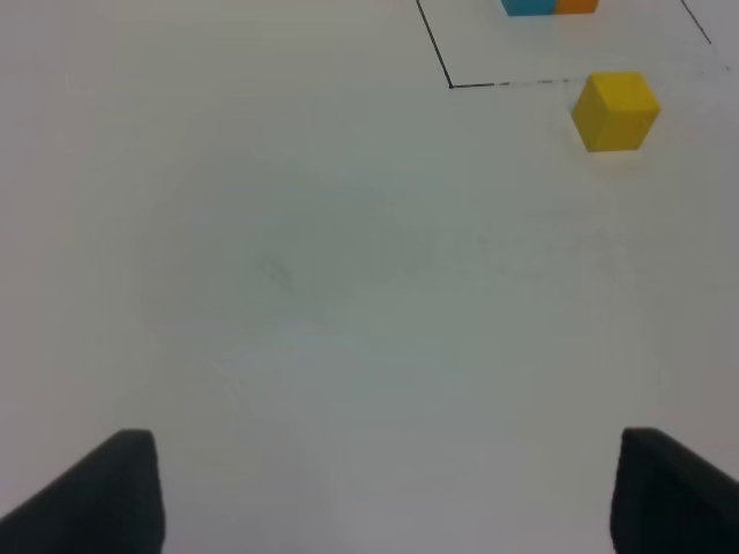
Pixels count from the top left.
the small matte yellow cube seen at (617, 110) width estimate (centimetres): 6.0
